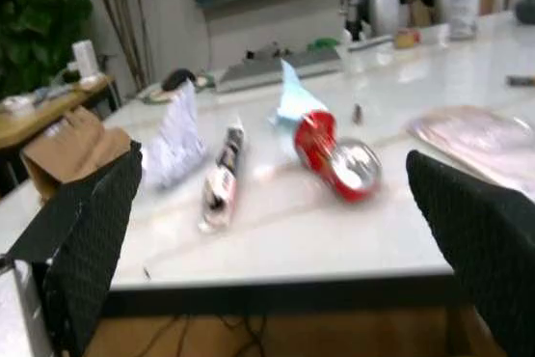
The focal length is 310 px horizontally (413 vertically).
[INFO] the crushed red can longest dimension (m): 0.111
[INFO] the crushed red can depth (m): 0.317
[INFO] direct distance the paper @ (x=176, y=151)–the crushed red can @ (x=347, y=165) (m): 0.241
